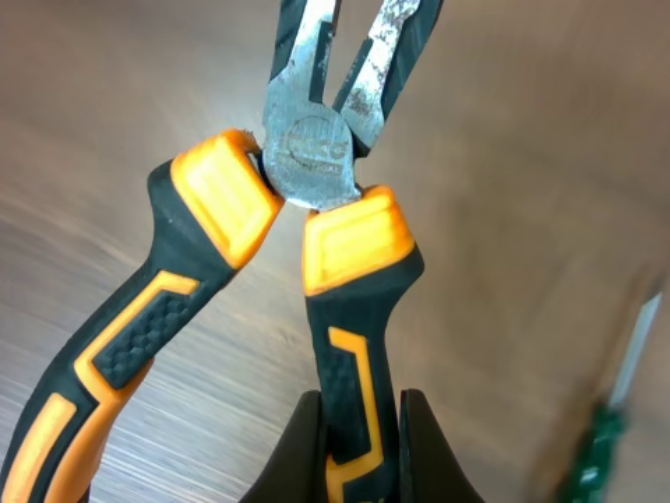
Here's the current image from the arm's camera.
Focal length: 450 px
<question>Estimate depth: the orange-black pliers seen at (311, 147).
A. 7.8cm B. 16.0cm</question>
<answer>A</answer>
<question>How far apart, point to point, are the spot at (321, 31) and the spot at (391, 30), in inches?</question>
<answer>0.5in</answer>
